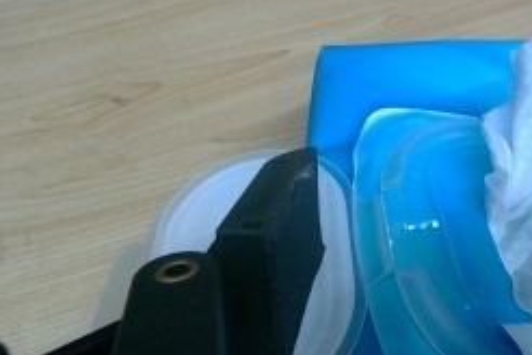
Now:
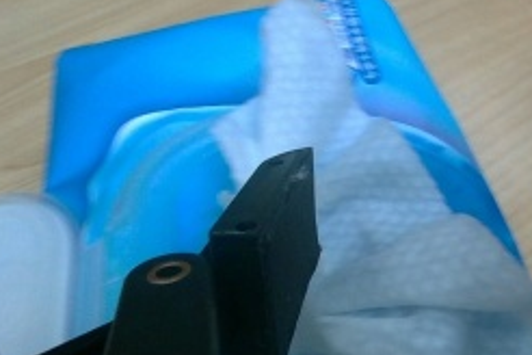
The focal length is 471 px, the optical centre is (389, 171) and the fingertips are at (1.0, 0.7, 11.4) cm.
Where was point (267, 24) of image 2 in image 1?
[528, 49]
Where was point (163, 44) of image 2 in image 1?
[405, 54]
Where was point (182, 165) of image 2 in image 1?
[431, 152]
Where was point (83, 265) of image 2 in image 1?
[358, 213]
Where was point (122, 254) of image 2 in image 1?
[398, 210]
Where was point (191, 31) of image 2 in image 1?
[427, 48]
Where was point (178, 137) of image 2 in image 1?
[423, 130]
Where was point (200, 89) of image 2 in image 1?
[434, 96]
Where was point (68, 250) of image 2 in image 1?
[342, 199]
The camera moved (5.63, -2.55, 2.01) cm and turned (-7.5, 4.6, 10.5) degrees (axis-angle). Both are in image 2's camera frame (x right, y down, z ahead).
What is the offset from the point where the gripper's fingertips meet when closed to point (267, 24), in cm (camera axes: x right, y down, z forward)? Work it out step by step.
In image 1: (528, 49)
Lens distortion: small
With the camera's turn undone = (528, 49) rotated by (7.5, -4.6, -10.5) degrees = (463, -37)
Disparity in x = 463 - 267 = 196 px
Pixels from centre = 463 - 389 = 74 px
Depth = (focal length * move right - pixels from centre * move ahead) / disparity = (471 * 5.63 - 74 * 2.01) / 196 = (2651.73 - 148.74) / 196 = 2502.99 / 196 = 12.8 cm
Right of the camera = (x - centre x) * depth / focal length = (267 - 389) * 12.8 / 471 = -3.3 cm
Down from the camera = (y - centre y) * depth / focal length = (24 - 171) * 12.8 / 471 = -4.0 cm
From the fingertips = (right, down, depth) - fingertips = (-3.3, -4.0, 12.8) - (1.0, 0.7, 11.4) = (-4.3, -4.7, 1.4) cm
Between the fingers? no
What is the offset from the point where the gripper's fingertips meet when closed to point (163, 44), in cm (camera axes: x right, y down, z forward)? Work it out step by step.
In image 1: (405, 54)
Lens distortion: small
With the camera's turn undone = (405, 54) rotated by (7.5, -4.6, -10.5) degrees = (339, -12)
Disparity in x = 339 - 163 = 176 px
Pixels from centre = 339 - 389 = -50 px
Depth = (focal length * move right - pixels from centre * move ahead) / disparity = (471 * 5.63 - (-50) * 2.01) / 176 = (2651.73 - (-100.5)) / 176 = 2752.23 / 176 = 15.6 cm
Right of the camera = (x - centre x) * depth / focal length = (163 - 389) * 15.6 / 471 = -7.5 cm
Down from the camera = (y - centre y) * depth / focal length = (44 - 171) * 15.6 / 471 = -4.2 cm
From the fingertips = (right, down, depth) - fingertips = (-7.5, -4.2, 15.6) - (1.0, 0.7, 11.4) = (-8.5, -4.9, 4.2) cm
Between the fingers? no
